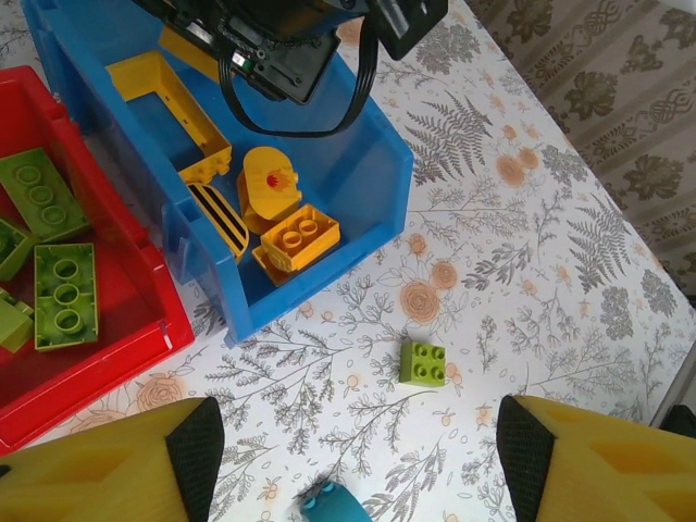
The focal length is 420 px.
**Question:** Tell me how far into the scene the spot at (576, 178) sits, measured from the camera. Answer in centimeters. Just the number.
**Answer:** 53.5

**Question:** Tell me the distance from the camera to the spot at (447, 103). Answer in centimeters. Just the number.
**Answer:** 48.5

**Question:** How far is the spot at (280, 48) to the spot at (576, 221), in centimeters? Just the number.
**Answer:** 42.8

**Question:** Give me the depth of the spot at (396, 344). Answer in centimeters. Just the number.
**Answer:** 35.9

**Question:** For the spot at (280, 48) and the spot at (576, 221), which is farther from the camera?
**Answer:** spot at (576, 221)

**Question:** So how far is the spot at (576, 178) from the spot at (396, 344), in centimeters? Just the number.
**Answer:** 35.1

